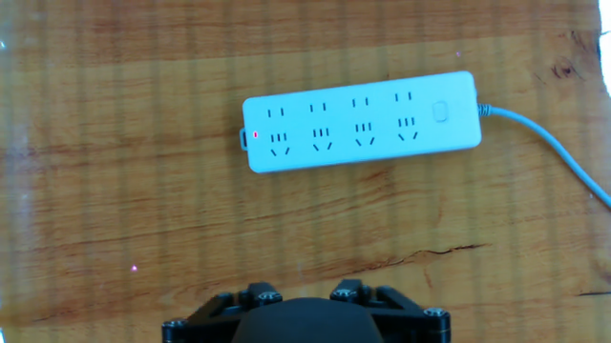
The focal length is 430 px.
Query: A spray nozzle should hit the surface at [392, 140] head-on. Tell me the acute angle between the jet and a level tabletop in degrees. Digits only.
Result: 90
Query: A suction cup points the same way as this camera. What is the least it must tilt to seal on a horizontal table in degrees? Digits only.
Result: 4
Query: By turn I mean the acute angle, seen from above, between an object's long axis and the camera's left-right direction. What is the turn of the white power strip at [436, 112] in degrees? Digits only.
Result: 7
